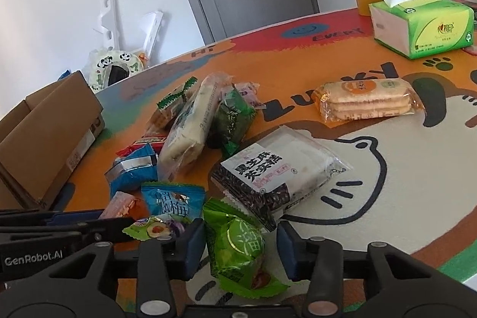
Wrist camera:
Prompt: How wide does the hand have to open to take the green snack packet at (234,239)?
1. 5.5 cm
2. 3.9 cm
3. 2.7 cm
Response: 3.

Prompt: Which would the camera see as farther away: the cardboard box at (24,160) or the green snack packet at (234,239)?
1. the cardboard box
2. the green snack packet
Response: 1.

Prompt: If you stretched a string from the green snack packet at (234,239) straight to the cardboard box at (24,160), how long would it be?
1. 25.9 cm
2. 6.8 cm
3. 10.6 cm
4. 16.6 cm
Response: 1.

